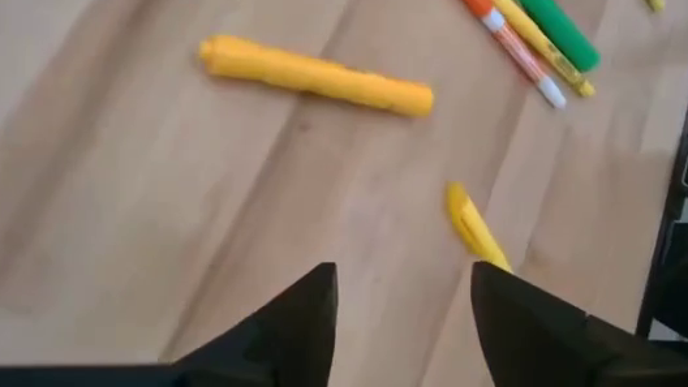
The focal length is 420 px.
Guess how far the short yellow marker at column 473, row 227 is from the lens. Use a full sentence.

Measured from the camera, the short yellow marker at column 473, row 227 is 259mm away.

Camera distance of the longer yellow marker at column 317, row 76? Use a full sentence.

The distance between the lens and the longer yellow marker at column 317, row 76 is 212mm.

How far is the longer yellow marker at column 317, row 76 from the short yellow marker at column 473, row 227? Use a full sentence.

The real-world distance between the longer yellow marker at column 317, row 76 and the short yellow marker at column 473, row 227 is approximately 132mm.

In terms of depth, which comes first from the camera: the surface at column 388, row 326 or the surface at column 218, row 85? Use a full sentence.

The nearer to the camera, of the surface at column 388, row 326 and the surface at column 218, row 85, is the surface at column 218, row 85.

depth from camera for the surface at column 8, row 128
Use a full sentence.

Measured from the camera, the surface at column 8, row 128 is 168mm away.

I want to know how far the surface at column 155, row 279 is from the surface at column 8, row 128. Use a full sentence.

The distance from the surface at column 155, row 279 to the surface at column 8, row 128 is 79mm.

